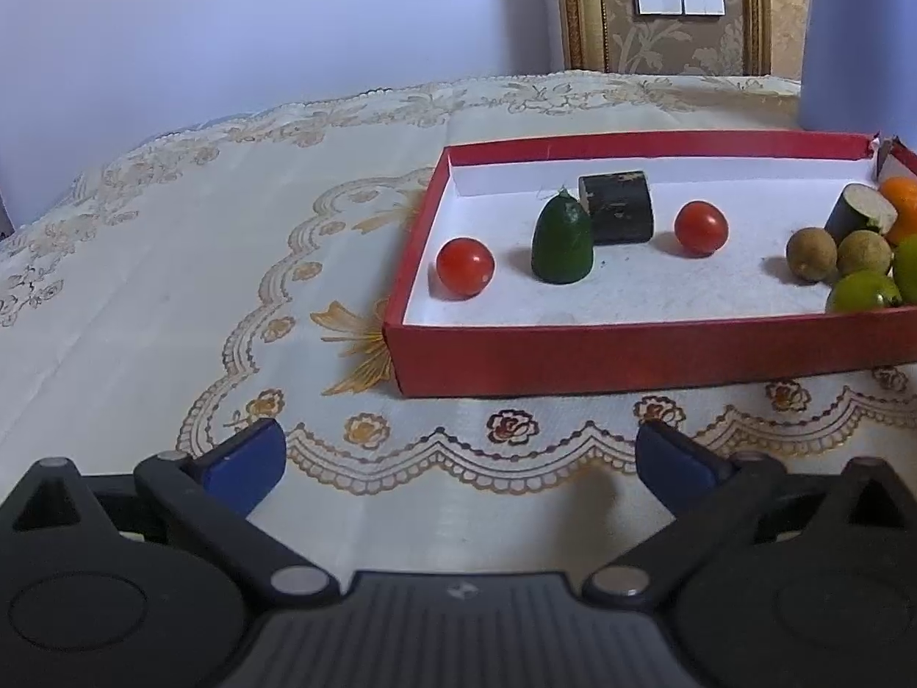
If the blue kettle were pushed sideways until it fit snugly against the small red tomato at (466,265), which way would it travel in the photo, right or left?
A: right B: left
B

In the image, which direction should the blue kettle be nudged to increase its distance from the green fruit at (563,248), right or left?
A: right B: left
A

For a loop over y counting down from height-1 in top-left-origin pixel coordinates, which is reached first, the small red tomato at (466,265) or the blue kettle?
A: the small red tomato B: the blue kettle
A

For a loop over y counting down from height-1 in top-left-origin pixel coordinates, which is reached first, the small red tomato at (466,265) or the blue kettle?
A: the blue kettle B: the small red tomato
B

